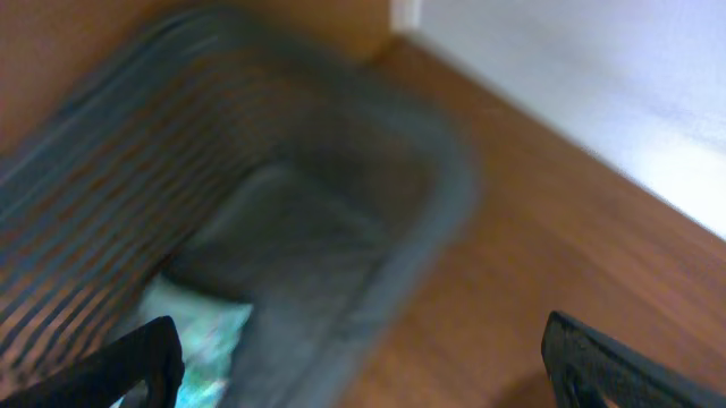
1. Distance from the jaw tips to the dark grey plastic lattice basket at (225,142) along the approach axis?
Estimated 36.9 cm.
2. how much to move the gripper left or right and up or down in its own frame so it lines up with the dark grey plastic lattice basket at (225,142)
You'd move 17.2 cm left and 5.8 cm down.
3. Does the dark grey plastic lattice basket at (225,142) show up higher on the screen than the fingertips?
Yes.
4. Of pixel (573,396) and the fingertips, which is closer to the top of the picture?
The fingertips are closer to the top edge than pixel (573,396).
